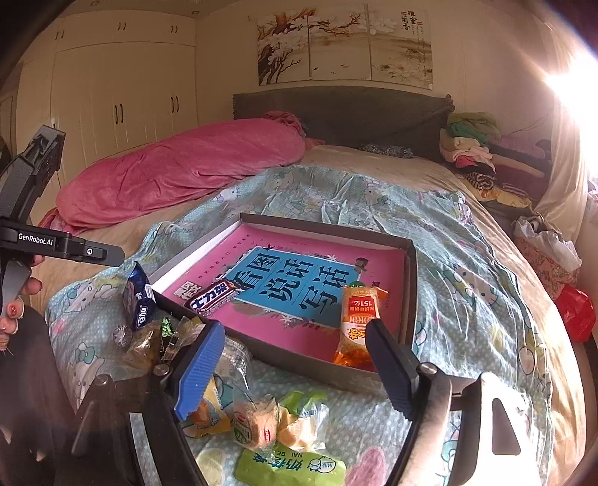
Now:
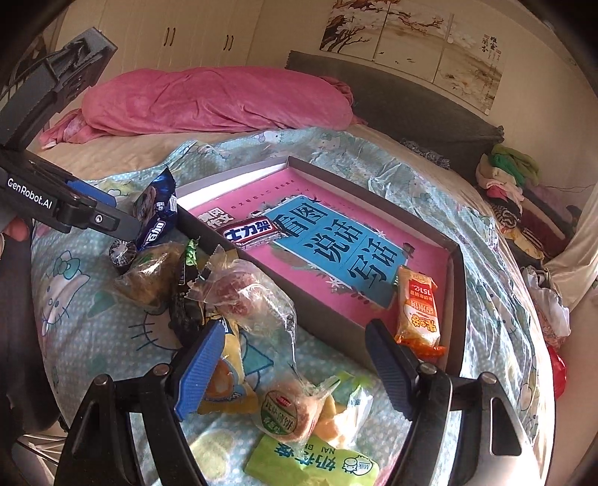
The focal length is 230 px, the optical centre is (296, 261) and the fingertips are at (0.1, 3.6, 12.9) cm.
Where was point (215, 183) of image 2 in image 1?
[181, 261]
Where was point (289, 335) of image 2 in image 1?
[240, 373]
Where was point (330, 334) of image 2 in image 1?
[287, 363]
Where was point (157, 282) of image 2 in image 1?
[150, 353]
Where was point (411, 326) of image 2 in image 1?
[348, 340]
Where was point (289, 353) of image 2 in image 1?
[243, 384]
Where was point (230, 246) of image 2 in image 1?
[194, 314]
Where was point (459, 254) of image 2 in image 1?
[413, 250]
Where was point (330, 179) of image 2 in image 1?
[281, 222]
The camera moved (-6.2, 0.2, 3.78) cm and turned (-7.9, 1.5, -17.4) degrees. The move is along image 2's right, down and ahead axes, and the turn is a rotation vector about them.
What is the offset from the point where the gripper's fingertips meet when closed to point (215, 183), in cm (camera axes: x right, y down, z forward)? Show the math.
Match in image 1: (181, 261)
Lens distortion: too large to triangulate
Depth by eye: about 25.3 cm
Right of the camera: about -9.7 cm
Down from the camera: about -9.4 cm
Offset = (right, down, depth) - fingertips = (-9.7, -9.4, 25.3) - (0.1, 3.6, 12.9) = (-9.8, -13.0, 12.4) cm
Is that point where the fingertips would close? no
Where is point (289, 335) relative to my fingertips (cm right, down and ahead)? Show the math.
Match in image 1: (240, 373)
Lens distortion: too large to triangulate
Depth by eye: about 12.1 cm
Right of the camera = (x - centre x) * depth / focal length = (289 - 296) * 12.1 / 230 = -0.4 cm
Down from the camera = (y - centre y) * depth / focal length = (335 - 261) * 12.1 / 230 = 3.9 cm
Offset = (right, down, depth) - fingertips = (-0.4, 3.9, 12.1) - (0.1, 3.6, 12.9) = (-0.5, 0.3, -0.8) cm
Is that point where the fingertips would close? yes
